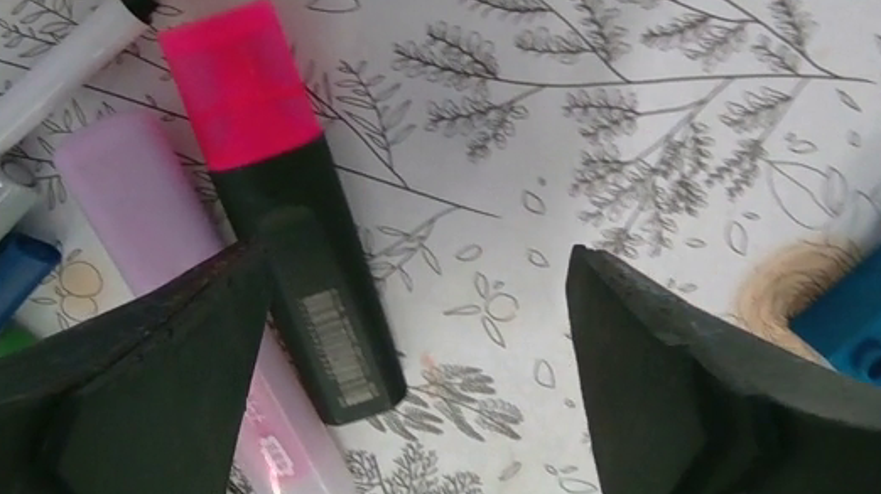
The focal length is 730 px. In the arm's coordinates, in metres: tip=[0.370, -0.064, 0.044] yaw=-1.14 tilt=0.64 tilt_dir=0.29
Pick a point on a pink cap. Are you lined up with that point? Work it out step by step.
Pink cap: pixel (228, 53)
Going straight down, the gripper lands at: (400, 217)
Offset right in the picture ≈ -0.038 m
Offset up in the picture ≈ 0.042 m
Picture right, in the arm's axes = (cos(yaw), sin(yaw)) = (cos(-1.14), sin(-1.14)) = (0.418, -0.909)
Picture up, in the arm's axes = (-sin(yaw), cos(yaw)) = (0.909, 0.418)
Move = offset right · picture right + offset up · picture up = -0.038 · (0.418, -0.909) + 0.042 · (0.909, 0.418) = (0.022, 0.052) m
Goal = tip + move = (0.370, -0.064) + (0.022, 0.052) = (0.392, -0.012) m
Length of the move = √(0.022² + 0.052²) = 0.056 m
Lined up (within 0.02 m)? 0.056 ≥ 0.02, so no
